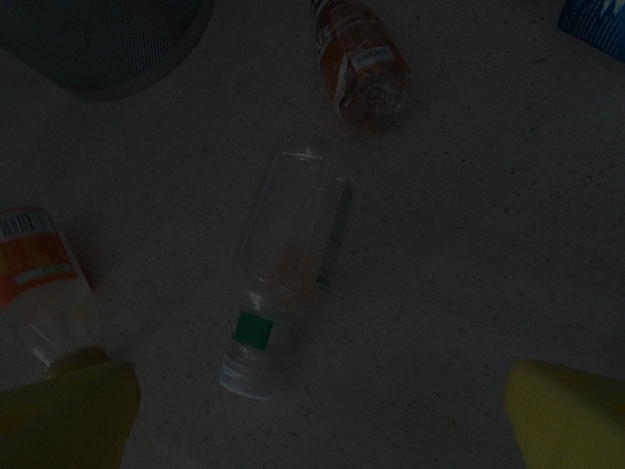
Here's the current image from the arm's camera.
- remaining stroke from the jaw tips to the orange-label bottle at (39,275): 17.1cm
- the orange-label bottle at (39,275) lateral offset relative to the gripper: Left by 20.6cm
